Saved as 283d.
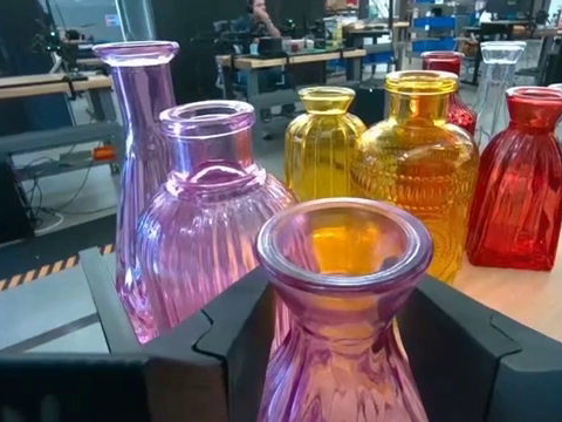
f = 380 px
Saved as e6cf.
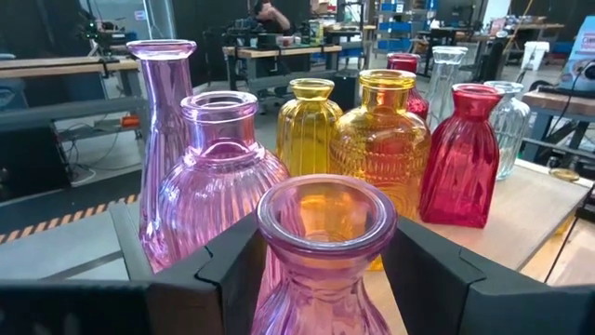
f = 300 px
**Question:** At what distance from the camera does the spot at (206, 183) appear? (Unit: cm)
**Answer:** 11.9

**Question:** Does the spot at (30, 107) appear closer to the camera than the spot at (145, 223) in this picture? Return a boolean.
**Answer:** false

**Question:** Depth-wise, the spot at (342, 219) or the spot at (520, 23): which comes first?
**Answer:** spot at (342, 219)

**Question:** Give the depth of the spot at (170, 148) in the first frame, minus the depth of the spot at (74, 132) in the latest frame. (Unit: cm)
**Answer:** -235.4

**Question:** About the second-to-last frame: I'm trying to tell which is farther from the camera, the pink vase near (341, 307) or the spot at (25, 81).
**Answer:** spot at (25, 81)

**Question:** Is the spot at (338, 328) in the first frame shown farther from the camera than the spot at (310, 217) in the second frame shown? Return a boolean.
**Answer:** false

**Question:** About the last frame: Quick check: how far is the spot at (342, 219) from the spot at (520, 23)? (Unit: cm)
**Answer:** 620.0

